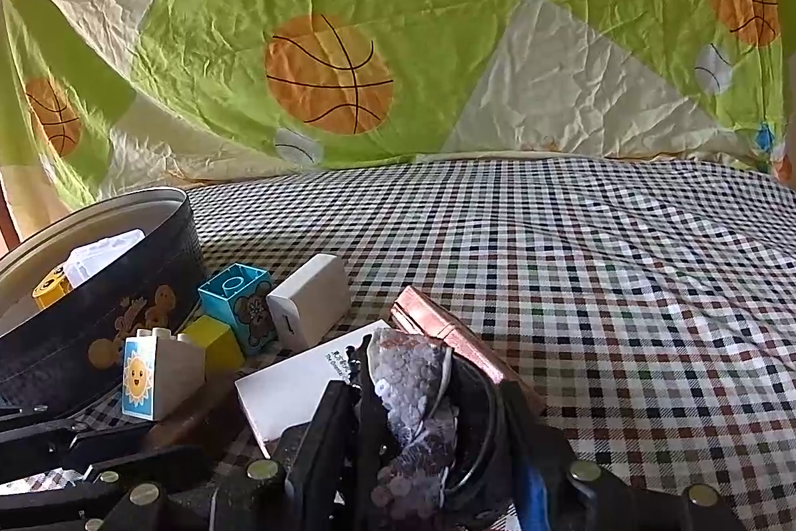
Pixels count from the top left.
Let me know whether the white block near 310,300 exceeds 0.083 m in width. Reply YES or NO.
Answer:
NO
Which of the white block near 310,300 and the basketball-print sheet near 192,5 is at the front, depth-wise?
Answer:
white block
